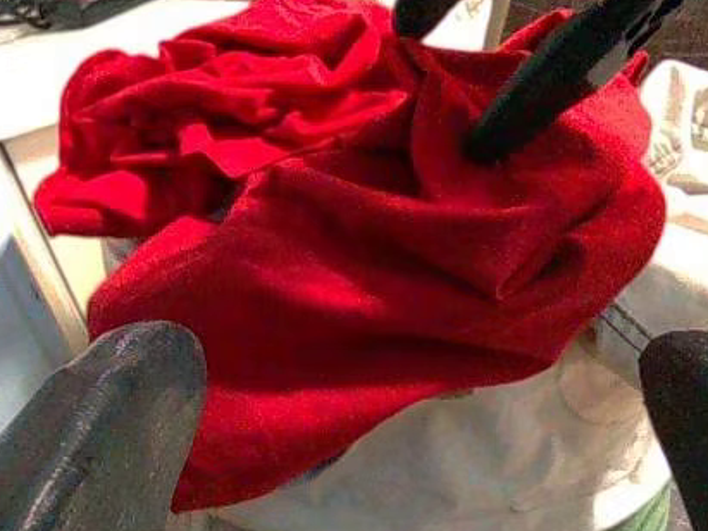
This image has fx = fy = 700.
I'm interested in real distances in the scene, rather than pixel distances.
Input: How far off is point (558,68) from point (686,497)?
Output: 16.2 cm
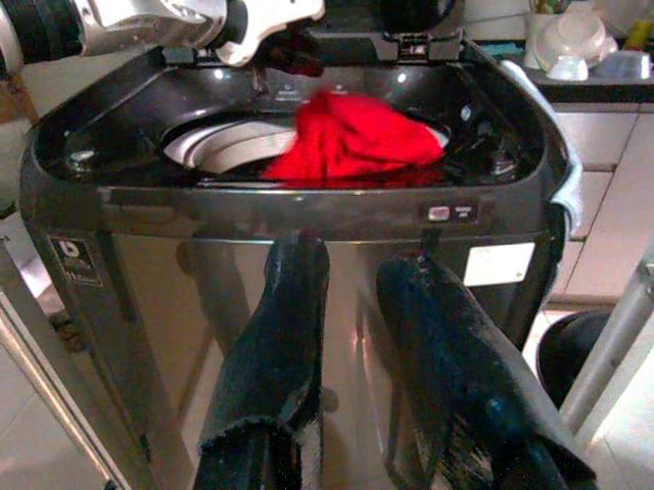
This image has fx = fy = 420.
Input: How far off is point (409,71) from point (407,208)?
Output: 38.8 cm
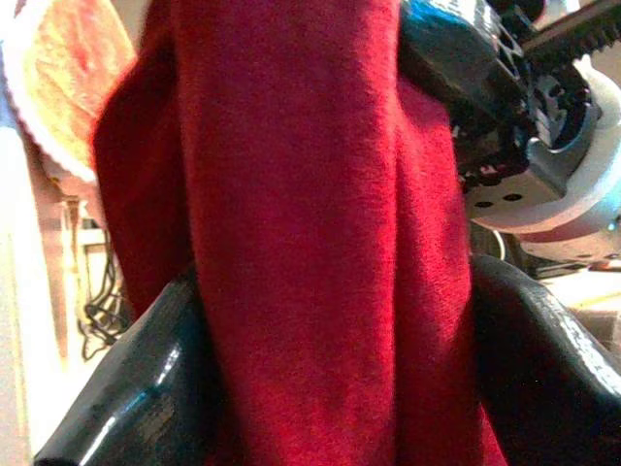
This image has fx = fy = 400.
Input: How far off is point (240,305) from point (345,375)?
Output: 2.1 cm
